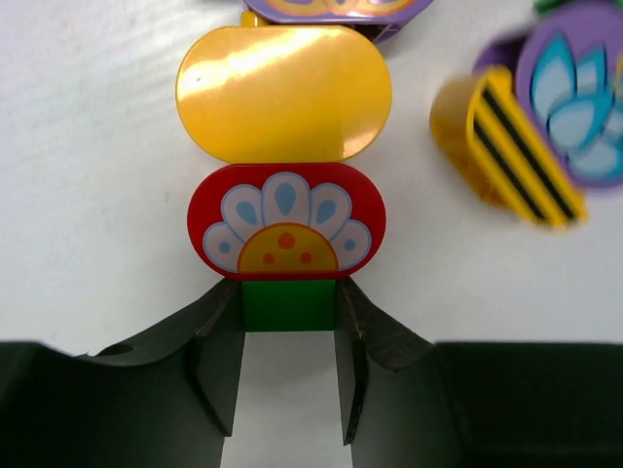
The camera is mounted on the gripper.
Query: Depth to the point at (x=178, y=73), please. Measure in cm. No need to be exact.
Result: The depth is 11 centimeters.
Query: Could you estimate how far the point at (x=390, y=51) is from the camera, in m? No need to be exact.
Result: Somewhere near 0.14 meters.
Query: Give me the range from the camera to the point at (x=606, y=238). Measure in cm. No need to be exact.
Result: I'd estimate 17 centimeters.
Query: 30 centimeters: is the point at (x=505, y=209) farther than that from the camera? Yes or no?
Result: no
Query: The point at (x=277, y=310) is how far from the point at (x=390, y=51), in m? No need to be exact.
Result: It comes to 0.10 meters.
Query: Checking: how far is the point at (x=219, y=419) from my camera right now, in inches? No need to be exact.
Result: I'd estimate 4 inches.
